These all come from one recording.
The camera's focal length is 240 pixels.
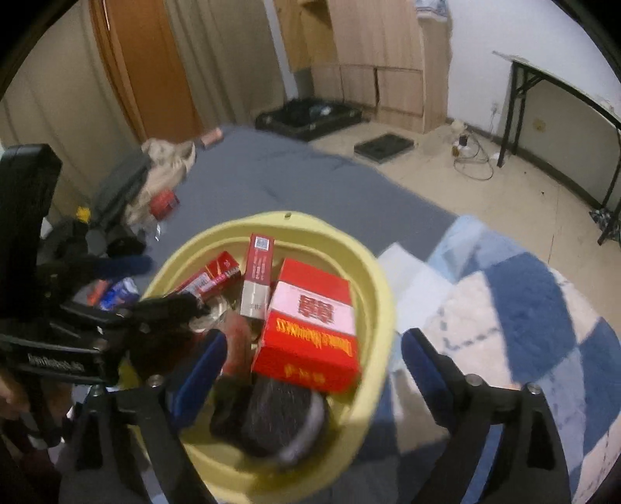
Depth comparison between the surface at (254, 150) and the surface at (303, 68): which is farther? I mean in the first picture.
the surface at (303, 68)

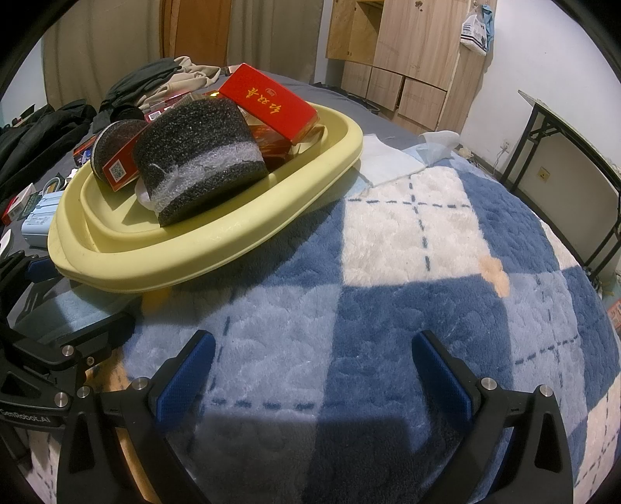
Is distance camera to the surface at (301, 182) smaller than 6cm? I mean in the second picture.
no

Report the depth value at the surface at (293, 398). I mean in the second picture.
9cm

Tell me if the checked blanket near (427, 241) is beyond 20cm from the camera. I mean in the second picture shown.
no

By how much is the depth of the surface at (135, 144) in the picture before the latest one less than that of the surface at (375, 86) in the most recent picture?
21cm

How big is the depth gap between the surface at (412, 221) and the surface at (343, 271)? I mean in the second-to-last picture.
5cm

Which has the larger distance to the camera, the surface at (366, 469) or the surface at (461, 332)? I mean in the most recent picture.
the surface at (461, 332)

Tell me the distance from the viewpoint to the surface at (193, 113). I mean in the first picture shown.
148cm

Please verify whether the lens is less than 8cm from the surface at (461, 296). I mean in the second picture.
no

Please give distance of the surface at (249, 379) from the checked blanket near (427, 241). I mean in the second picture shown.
13cm

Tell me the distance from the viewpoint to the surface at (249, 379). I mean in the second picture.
10cm

